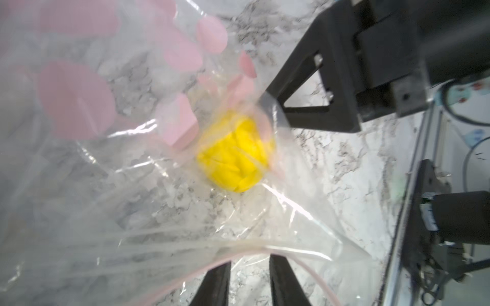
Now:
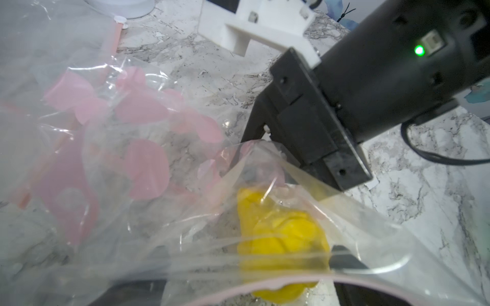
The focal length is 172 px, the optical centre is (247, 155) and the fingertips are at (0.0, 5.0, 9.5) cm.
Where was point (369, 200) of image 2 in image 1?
[322, 154]
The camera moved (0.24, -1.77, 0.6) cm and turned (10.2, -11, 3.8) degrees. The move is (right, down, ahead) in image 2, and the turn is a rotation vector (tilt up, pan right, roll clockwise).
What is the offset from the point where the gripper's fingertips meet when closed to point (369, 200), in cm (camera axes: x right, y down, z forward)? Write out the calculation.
Match in image 1: (322, 154)
Lens distortion: small, but non-square pixels can throw off triangulation
Depth ≈ 19.3 cm
Right of the camera ≈ 13.8 cm
Down from the camera ≈ 4.6 cm
From the fingertips = (right, down, depth) − fingertips = (13.8, 4.6, 19.3) − (0.0, 5.0, 9.5) = (13.8, -0.4, 9.8) cm
Is that point where the fingertips would close? no
